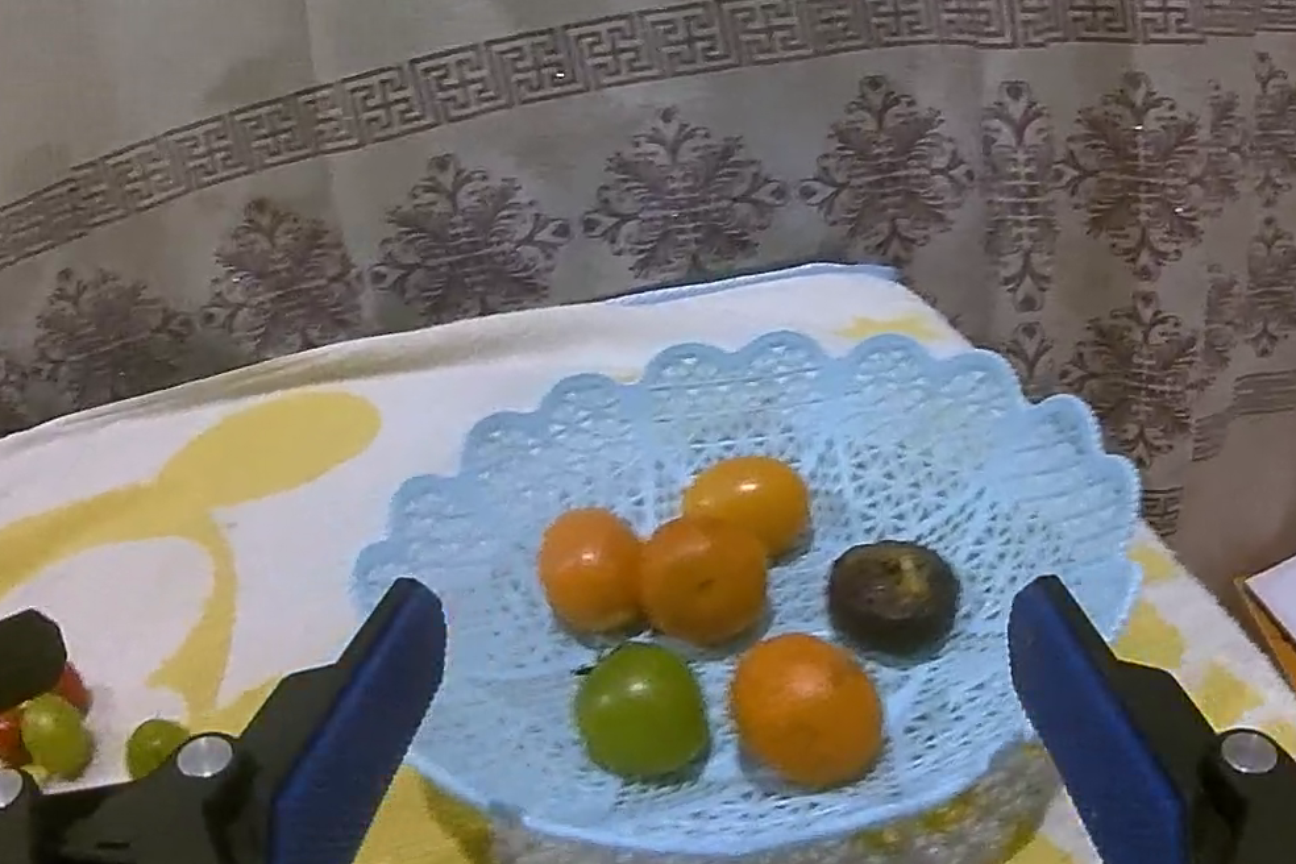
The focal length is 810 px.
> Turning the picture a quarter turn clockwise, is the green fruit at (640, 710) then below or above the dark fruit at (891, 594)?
above
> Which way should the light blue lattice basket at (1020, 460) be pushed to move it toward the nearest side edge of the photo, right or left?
right
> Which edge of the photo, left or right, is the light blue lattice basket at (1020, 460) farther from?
left
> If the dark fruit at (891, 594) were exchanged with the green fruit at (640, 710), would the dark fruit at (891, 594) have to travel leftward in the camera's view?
yes
